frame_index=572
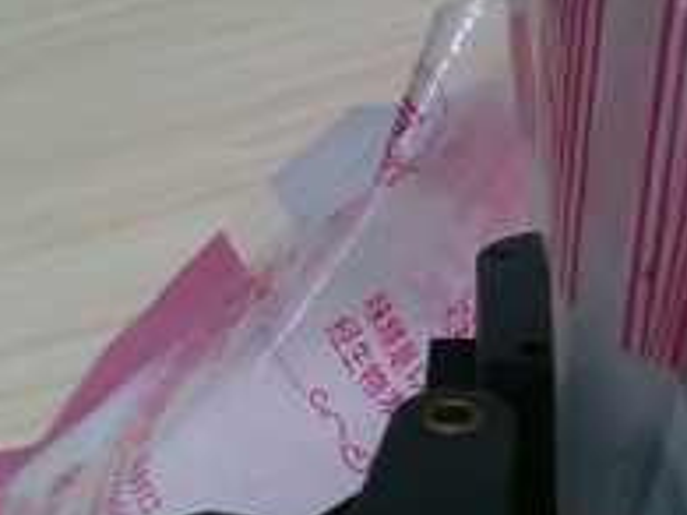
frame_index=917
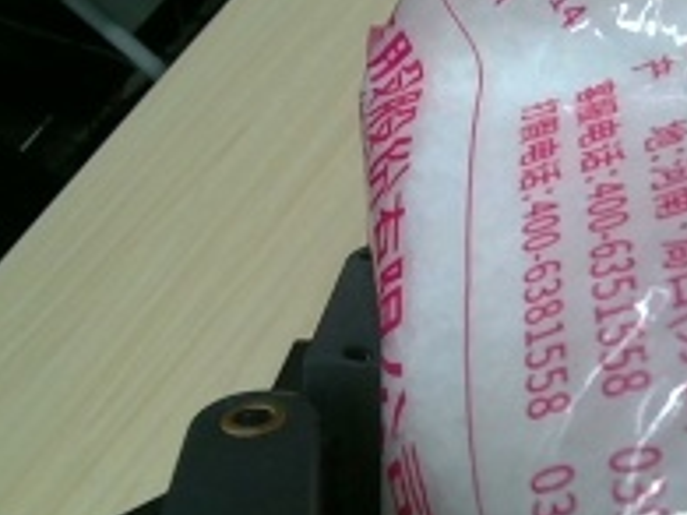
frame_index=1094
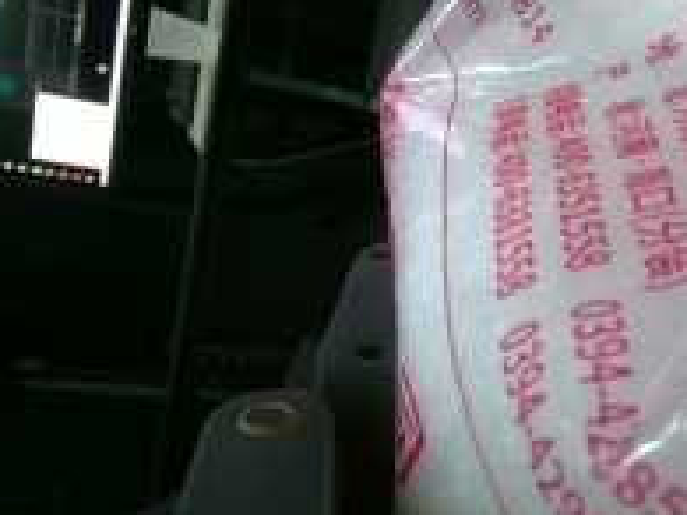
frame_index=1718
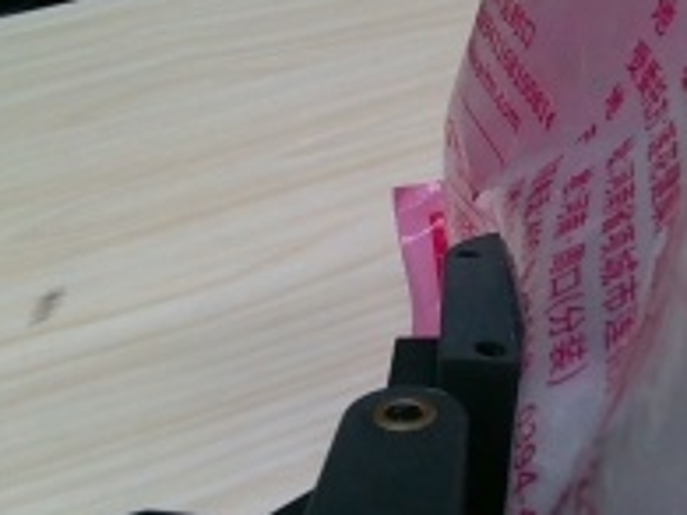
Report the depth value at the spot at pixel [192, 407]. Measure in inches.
The camera is 9.1 inches from the spot at pixel [192, 407].
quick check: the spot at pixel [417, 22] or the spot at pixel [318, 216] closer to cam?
Going with the spot at pixel [318, 216].
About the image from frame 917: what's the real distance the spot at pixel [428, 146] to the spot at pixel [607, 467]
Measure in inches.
Around 1.7 inches, point to point.
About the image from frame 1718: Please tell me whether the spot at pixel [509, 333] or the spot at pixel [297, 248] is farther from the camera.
My answer is the spot at pixel [297, 248].
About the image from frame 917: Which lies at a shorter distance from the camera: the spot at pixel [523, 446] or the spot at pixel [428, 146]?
The spot at pixel [523, 446] is nearer the lens.
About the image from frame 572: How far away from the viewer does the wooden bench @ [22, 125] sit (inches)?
Roughly 11.1 inches.
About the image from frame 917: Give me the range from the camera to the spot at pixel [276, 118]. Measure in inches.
The depth is 14.6 inches.
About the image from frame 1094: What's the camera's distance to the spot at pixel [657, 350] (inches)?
The depth is 2.6 inches.
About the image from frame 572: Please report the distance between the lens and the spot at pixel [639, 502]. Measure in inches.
Close to 2.4 inches.
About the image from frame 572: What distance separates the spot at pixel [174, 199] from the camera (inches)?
About 9.7 inches.
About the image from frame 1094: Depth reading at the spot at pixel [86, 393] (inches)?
Looks like 74.9 inches.
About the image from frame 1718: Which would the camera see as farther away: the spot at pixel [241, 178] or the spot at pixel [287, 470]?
It would be the spot at pixel [241, 178].
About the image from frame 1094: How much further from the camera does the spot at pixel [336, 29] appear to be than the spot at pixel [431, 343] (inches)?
The gap is 75.4 inches.
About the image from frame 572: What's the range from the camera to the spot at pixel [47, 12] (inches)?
Depth: 12.7 inches.
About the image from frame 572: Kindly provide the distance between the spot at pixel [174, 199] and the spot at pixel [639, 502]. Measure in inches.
They're about 8.0 inches apart.
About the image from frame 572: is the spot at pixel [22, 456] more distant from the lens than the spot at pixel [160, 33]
no
